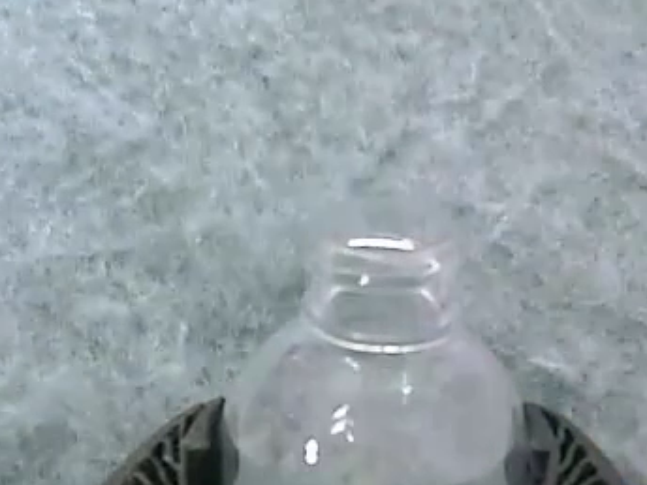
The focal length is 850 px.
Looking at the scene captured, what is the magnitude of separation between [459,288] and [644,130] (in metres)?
0.09

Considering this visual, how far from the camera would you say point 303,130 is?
249 mm

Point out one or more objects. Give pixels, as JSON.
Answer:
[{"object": "clear uncapped bottle", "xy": [377, 386]}]

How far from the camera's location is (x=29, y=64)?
0.25 meters

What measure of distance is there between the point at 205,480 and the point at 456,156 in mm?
153

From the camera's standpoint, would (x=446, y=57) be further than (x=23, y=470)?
Yes

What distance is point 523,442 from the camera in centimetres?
12.3

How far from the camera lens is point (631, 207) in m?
0.25

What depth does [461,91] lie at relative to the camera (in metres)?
0.26

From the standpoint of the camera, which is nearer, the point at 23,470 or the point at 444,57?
the point at 23,470

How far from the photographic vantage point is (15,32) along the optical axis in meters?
0.26

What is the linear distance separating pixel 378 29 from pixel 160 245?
0.10 metres

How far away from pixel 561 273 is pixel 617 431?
0.154 ft

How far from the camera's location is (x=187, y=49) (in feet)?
0.85

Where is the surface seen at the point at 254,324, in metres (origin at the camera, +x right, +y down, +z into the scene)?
(-0.017, 0.021, 0.216)

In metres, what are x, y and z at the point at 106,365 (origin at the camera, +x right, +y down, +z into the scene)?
(-0.052, 0.030, 0.208)

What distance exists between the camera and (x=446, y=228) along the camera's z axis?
0.24 metres
